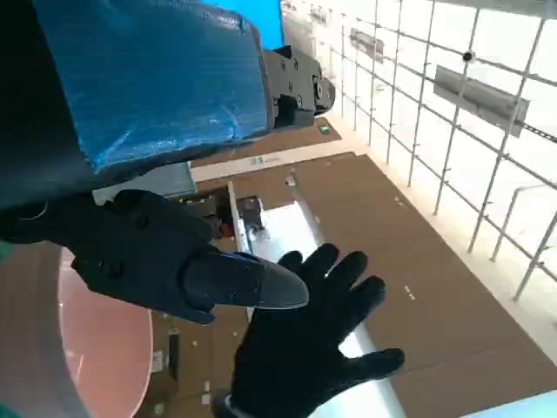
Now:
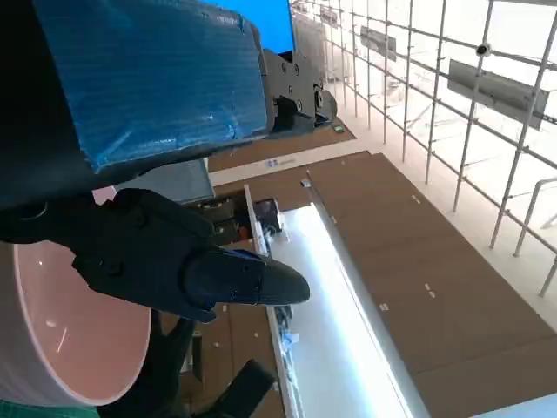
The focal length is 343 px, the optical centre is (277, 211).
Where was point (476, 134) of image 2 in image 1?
[459, 139]
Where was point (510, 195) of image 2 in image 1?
[489, 201]
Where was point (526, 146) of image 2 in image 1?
[507, 154]
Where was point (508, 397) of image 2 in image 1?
[482, 399]
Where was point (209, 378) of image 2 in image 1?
[185, 377]
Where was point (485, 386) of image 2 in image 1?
[460, 388]
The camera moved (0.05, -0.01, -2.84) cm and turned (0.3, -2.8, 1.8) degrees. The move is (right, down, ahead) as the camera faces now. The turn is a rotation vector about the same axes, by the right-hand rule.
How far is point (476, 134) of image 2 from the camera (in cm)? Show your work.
Same point in image 1: (459, 139)
Lens distortion: small
With the camera's turn undone = (459, 139) rotated by (-0.3, 2.8, -1.8) degrees = (478, 133)
Disparity in x = 478 - 476 = 2 px, too small to triangulate
Estimated depth: about 298.4 cm
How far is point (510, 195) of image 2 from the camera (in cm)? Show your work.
Same point in image 1: (489, 201)
Lens distortion: small
With the camera's turn undone = (489, 201) rotated by (-0.3, 2.8, -1.8) degrees = (512, 195)
Disparity in x = 512 - 510 = 2 px, too small to triangulate
Estimated depth: about 277.5 cm
